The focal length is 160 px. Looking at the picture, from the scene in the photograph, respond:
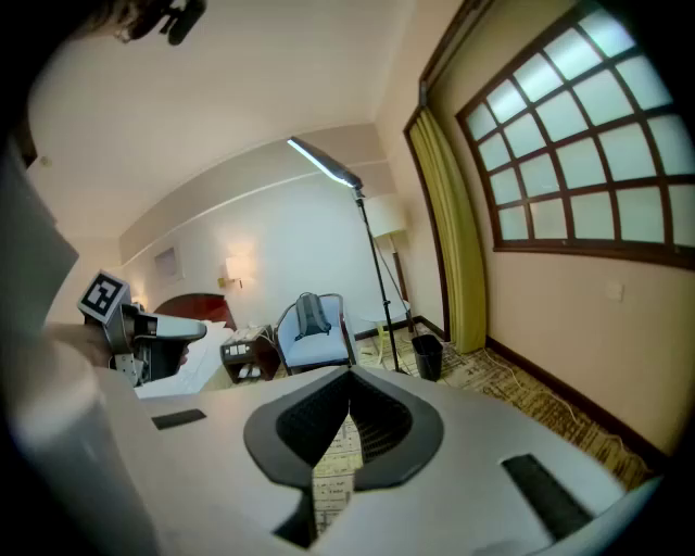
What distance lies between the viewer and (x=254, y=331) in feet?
5.891

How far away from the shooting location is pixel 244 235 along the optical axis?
182.5 cm

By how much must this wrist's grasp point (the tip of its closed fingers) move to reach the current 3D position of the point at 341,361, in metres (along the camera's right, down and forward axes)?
(-0.053, 0.680, 1.311)

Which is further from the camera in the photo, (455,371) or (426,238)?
(426,238)

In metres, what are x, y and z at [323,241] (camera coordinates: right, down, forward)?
(-0.300, -0.475, 1.918)

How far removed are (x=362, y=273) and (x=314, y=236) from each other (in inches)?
28.89

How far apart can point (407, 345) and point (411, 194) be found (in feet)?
5.499

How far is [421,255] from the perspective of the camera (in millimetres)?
1759

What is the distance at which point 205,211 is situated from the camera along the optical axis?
67.87 inches

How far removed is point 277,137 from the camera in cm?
166.1

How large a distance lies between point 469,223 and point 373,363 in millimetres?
1600

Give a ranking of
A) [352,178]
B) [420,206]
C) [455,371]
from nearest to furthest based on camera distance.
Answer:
[352,178], [455,371], [420,206]

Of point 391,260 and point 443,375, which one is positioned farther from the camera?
point 391,260

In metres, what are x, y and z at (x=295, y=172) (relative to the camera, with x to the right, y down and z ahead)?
(-0.648, -1.358, 1.769)

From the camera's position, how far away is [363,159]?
71.05 inches

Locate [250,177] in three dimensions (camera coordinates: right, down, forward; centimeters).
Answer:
(-126.1, -134.0, 172.5)

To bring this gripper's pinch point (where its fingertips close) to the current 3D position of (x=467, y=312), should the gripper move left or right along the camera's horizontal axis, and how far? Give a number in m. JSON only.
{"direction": "right", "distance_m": 1.067}

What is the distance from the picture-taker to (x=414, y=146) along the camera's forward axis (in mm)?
1244

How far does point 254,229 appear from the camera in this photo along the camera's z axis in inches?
71.93

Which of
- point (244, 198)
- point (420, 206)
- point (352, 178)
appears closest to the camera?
point (352, 178)

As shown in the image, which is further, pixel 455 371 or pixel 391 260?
pixel 391 260

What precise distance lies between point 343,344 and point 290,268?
1110 millimetres

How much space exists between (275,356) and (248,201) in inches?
78.75

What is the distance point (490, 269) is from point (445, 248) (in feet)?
1.439

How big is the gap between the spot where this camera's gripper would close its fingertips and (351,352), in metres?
1.400

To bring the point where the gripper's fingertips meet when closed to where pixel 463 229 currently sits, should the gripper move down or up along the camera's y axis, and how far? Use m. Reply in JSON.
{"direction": "up", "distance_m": 0.473}

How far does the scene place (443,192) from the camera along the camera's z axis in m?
1.142
